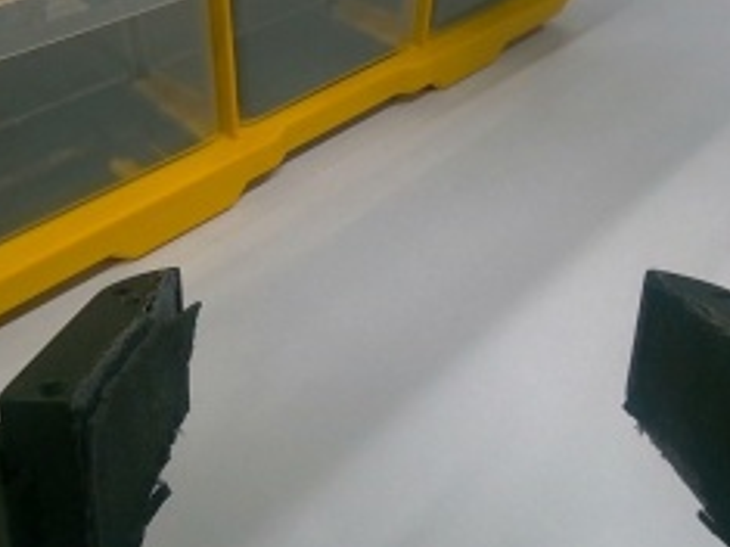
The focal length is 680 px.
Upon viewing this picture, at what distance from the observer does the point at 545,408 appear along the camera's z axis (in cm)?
22.7

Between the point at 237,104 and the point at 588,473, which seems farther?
the point at 237,104

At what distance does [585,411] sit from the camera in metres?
0.227

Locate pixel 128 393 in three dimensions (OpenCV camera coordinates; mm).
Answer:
(-28, 14, 79)

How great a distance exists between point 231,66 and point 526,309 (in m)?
0.145

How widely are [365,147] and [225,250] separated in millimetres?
93

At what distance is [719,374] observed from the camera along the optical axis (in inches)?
3.24

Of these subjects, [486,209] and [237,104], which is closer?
[237,104]

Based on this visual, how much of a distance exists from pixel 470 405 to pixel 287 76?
15.8 cm

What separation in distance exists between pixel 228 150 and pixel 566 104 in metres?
0.190

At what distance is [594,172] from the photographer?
0.321 meters

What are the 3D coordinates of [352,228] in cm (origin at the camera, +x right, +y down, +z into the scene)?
(-0.5, -1.9, 28.2)

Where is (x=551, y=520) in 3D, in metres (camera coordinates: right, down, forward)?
(0.055, 0.073, 0.200)

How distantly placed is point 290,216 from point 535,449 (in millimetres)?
137

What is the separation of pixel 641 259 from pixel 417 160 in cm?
10.8

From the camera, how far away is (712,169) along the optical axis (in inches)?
12.98

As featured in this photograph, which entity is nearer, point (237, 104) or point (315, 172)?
point (237, 104)

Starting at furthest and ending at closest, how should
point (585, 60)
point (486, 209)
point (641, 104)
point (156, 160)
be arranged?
point (585, 60) → point (641, 104) → point (486, 209) → point (156, 160)

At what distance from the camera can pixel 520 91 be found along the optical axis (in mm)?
367

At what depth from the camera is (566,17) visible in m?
0.435

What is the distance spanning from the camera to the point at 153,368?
87mm

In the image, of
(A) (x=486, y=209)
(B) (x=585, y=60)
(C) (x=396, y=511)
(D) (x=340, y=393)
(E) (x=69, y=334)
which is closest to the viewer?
(E) (x=69, y=334)

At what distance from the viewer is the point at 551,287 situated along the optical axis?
267mm
